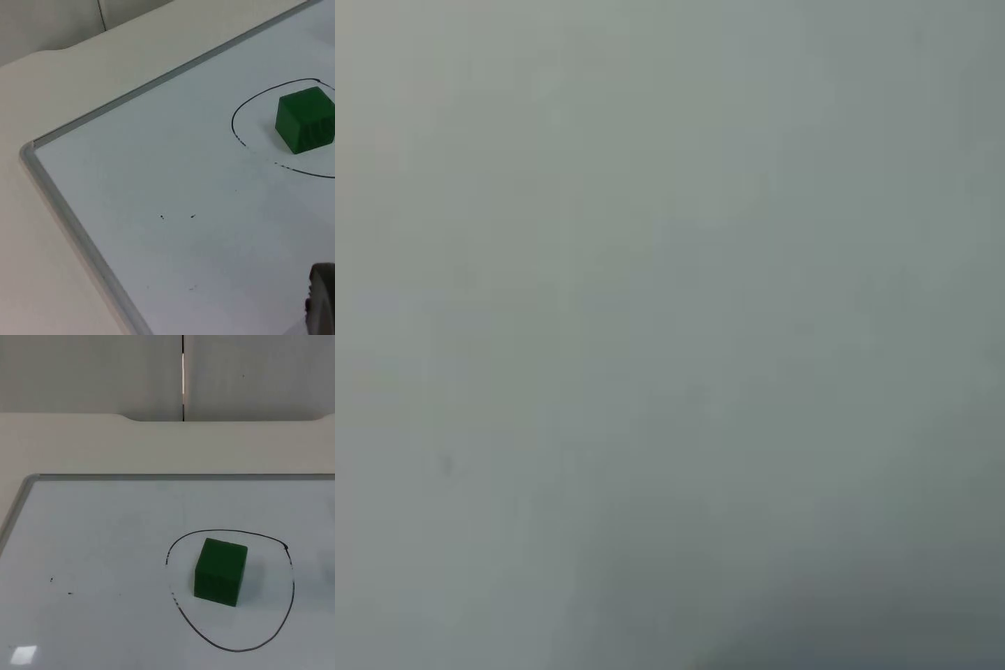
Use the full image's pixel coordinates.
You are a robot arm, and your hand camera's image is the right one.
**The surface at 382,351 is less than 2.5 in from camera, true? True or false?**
false

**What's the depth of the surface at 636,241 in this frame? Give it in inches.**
Maybe 5.5 in.

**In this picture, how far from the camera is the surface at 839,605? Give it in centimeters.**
The depth is 13.8 cm.

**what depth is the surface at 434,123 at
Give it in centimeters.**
Depth: 14.4 cm.

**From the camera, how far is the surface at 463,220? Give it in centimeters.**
Maybe 14.3 cm.

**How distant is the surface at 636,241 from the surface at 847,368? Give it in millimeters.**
About 19 mm apart.

